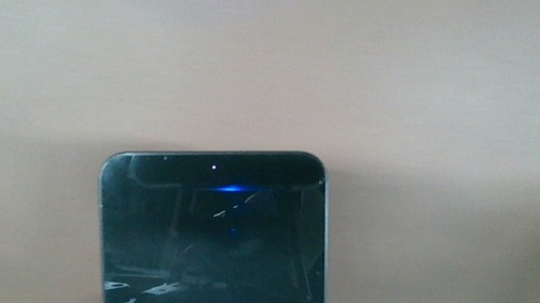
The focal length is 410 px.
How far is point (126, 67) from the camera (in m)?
0.194
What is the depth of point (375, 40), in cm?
20.4
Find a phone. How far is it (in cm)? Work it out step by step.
Location: (215, 237)
Edge pixels: (104, 276), (324, 276)
Size in the image = 324 - 104 = 220 px
Physical size ~ 7.7 cm
Depth = focal length * physical size / size in the image = 410 * 7.7 / 220 = 14.3 cm
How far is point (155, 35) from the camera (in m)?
0.193
